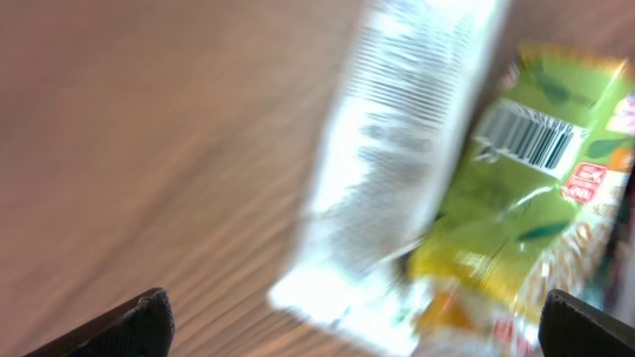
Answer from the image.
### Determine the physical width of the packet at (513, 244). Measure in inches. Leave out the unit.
2.6

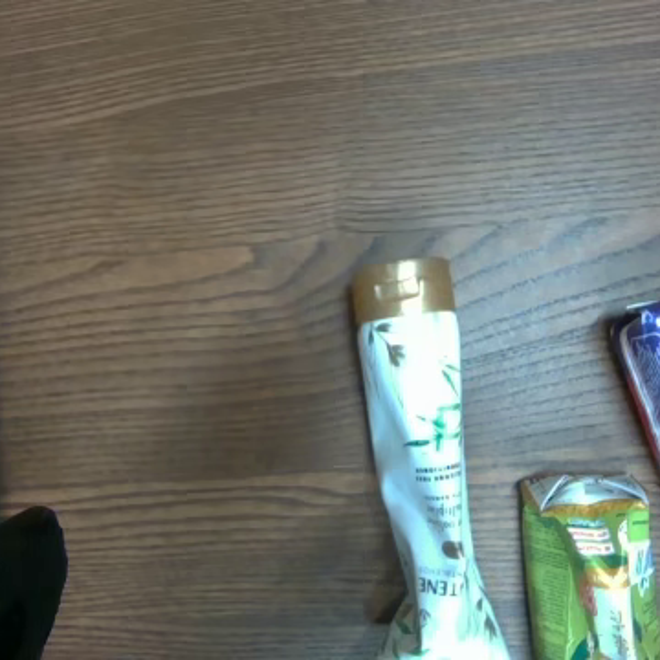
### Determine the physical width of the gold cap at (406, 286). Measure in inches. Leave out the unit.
1.0

